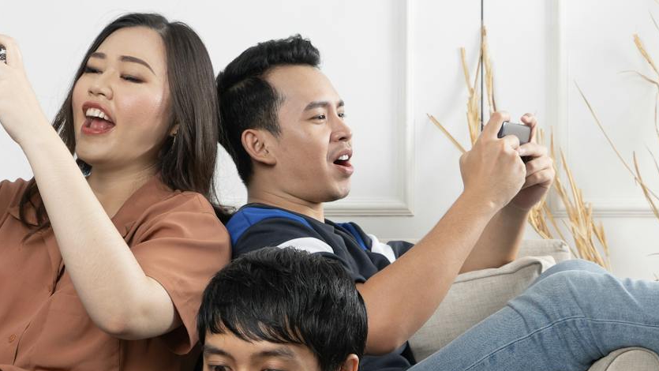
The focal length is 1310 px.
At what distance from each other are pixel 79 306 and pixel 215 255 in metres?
0.20

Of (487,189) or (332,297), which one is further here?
(487,189)

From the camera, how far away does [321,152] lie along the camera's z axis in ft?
6.80

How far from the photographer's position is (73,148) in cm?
201

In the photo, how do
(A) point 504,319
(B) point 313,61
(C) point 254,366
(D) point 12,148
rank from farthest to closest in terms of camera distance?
(D) point 12,148
(B) point 313,61
(A) point 504,319
(C) point 254,366

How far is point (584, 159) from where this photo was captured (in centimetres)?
269

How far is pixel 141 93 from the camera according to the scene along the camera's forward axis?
1.88m

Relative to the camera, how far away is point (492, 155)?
1878 millimetres

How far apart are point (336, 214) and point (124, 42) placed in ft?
2.76

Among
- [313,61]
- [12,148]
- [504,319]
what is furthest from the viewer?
[12,148]

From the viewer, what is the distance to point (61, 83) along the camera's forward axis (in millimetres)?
2630

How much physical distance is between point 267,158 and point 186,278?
45 cm

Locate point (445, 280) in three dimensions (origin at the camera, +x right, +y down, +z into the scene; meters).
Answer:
(0.16, 0.13, 1.77)

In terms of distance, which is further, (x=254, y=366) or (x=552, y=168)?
(x=552, y=168)

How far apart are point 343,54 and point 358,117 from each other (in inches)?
5.1

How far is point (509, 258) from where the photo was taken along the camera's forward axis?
2.19 m

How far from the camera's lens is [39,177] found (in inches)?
63.6

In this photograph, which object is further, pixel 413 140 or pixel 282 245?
pixel 413 140

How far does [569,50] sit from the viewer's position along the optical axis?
270 cm

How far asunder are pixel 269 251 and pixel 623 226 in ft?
4.68

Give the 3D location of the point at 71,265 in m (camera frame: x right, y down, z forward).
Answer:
(-0.32, 0.10, 1.60)

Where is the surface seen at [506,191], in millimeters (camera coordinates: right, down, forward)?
(250, 10, 1882)

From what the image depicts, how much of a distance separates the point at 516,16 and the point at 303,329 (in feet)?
5.04
